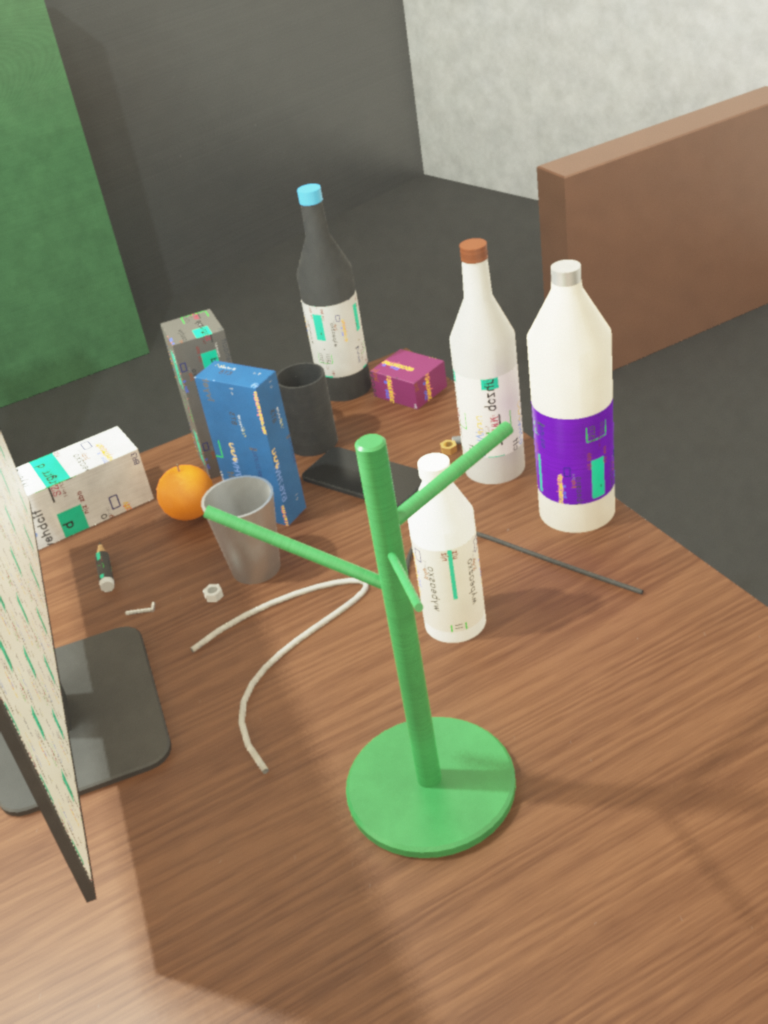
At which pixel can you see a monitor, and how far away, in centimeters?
[92, 692], 116.8 centimeters

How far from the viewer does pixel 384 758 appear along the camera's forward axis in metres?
1.04

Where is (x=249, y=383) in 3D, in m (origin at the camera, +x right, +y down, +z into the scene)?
(-0.153, -0.146, 1.266)

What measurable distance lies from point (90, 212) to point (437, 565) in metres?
2.68

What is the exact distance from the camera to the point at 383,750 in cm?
104.4

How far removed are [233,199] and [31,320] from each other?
1000 mm

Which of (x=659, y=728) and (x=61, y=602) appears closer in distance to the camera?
(x=659, y=728)

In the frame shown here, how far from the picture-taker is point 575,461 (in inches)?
48.21

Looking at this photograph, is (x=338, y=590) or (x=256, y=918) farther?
(x=338, y=590)

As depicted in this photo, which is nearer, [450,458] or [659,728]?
[659,728]

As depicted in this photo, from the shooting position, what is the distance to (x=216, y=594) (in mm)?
1270

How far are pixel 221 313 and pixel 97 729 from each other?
9.662ft

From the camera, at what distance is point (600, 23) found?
3.72 meters

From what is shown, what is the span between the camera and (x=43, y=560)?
1387 mm

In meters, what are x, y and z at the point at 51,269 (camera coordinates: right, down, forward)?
(-1.027, -0.749, 3.442)

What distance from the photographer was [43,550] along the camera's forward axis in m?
1.40

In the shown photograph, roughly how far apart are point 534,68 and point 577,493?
3204 mm

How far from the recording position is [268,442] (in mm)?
1299
